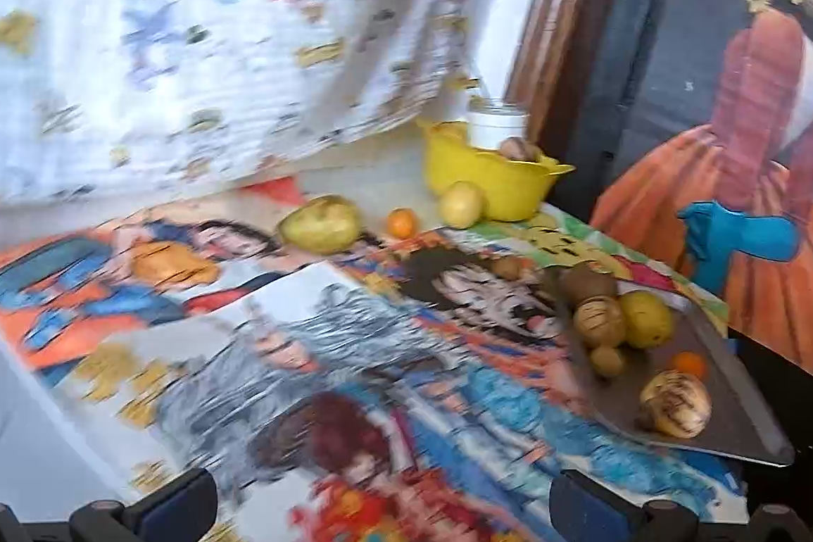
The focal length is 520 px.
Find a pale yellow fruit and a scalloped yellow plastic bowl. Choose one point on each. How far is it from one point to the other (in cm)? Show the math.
Pale yellow fruit: pixel (462, 203), depth ≈ 59.6 cm
Scalloped yellow plastic bowl: pixel (513, 187), depth ≈ 62.2 cm
Gap across the image ≈ 7.6 cm
Depth gap = 62.2 − 59.6 = 2.6 cm
Distance = √(gap across the image² + depth gap²) = √(7.6² + 2.6²) = 8.0 cm
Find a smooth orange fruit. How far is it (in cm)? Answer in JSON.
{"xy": [400, 222], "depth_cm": 53.1}
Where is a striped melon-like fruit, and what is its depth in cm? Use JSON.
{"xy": [673, 400], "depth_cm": 31.4}
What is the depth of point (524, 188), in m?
0.626
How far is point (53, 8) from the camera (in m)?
0.227
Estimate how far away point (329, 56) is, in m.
0.442
